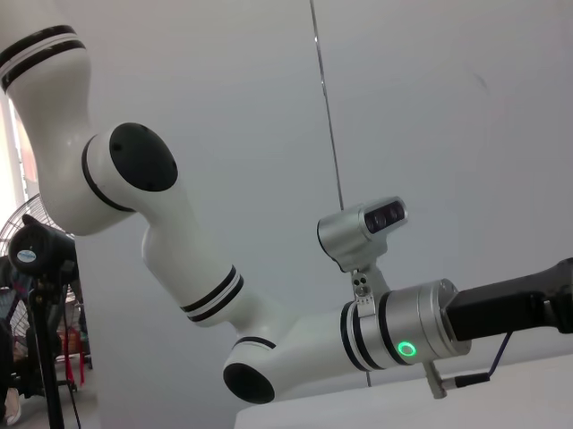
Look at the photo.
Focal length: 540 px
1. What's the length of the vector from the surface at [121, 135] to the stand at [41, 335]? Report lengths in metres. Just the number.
1.359
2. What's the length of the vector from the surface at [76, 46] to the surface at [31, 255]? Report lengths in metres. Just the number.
1.139
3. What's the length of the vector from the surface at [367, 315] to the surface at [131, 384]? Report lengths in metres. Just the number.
0.468
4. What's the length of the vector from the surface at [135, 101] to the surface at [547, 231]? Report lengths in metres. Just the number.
0.644
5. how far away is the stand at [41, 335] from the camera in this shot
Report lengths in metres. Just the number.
1.583
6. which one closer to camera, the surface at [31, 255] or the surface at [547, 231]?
surface at [547, 231]
